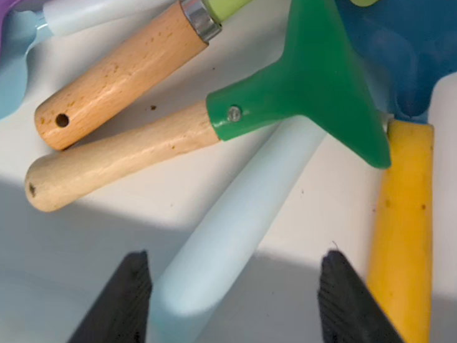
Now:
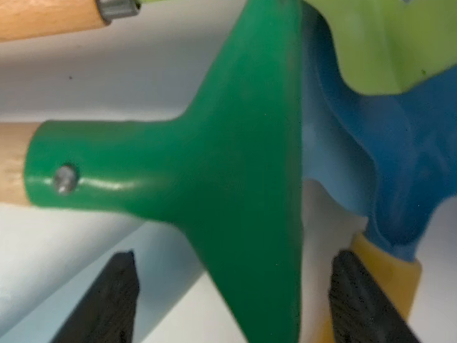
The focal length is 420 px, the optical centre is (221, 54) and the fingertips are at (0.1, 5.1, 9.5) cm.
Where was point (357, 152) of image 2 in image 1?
[377, 74]
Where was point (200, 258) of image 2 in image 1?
[318, 124]
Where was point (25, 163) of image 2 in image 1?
[209, 115]
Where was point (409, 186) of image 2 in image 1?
[415, 79]
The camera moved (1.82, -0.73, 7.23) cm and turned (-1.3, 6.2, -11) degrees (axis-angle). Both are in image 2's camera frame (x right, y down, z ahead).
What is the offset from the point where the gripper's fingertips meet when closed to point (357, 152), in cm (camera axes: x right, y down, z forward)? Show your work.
In image 1: (377, 74)
Lens distortion: small, but non-square pixels can throw off triangulation
Estimated depth ≈ 11.4 cm
Right of the camera ≈ 3.7 cm
Down from the camera ≈ 2.5 cm
From the fingertips = (right, down, depth) - fingertips = (3.7, 2.5, 11.4) - (0.1, 5.1, 9.5) = (3.6, -2.6, 1.9) cm
Between the fingers? no
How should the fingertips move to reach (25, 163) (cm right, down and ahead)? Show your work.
In image 1: (209, 115)
Lens distortion: small
Corrected for the turn = (209, 115) rotated by (1.3, -6.2, 11) degrees = (153, 98)
Parallax in x = 153 - 25 = 128 px
Pixels from centre = 153 - 221 = -68 px
Depth = (focal length · move right - pixels from centre · move ahead) / parallax = (420 · 1.82 - (-68) · 7.23) / 128 = (764.4 - (-491.64)) / 128 = 1256.04 / 128 = 9.8 cm
Right of the camera ≈ -4.6 cm
Down from the camera ≈ 2.4 cm
From the fingertips = (right, down, depth) - fingertips = (-4.6, 2.4, 9.8) - (0.1, 5.1, 9.5) = (-4.7, -2.7, 0.3) cm
Between the fingers? no
